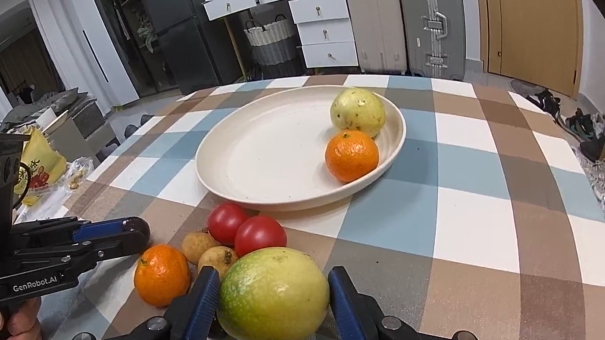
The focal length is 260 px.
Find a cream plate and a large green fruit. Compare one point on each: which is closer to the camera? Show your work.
Cream plate: at (261, 158), depth ≈ 26.8 cm
Large green fruit: at (275, 292), depth ≈ 10.0 cm
Comparison: 10.0 < 26.8
Closer: large green fruit
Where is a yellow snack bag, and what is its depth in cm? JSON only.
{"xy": [48, 164], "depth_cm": 73.2}
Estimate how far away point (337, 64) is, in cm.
155.8
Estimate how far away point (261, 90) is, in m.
0.426
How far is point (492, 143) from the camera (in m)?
0.198
